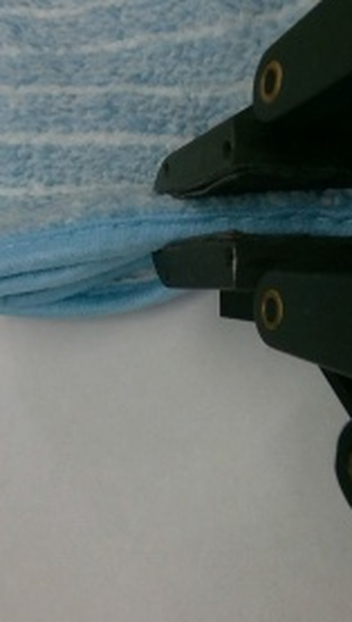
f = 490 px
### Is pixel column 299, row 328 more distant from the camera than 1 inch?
Yep

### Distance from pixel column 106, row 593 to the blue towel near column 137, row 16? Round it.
~5 inches

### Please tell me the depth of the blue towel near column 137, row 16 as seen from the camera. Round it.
~4 inches

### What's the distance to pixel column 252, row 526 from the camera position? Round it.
~4 inches

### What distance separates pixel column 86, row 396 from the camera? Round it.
~5 inches

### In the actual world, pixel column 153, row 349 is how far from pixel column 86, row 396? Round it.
~1 inch

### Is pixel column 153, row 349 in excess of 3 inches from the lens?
Yep

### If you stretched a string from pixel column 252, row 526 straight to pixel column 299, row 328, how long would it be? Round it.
~3 inches

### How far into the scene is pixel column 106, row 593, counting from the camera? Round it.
~5 inches

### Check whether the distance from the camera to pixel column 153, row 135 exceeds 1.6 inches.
Yep

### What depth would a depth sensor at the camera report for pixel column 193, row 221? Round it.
~3 inches

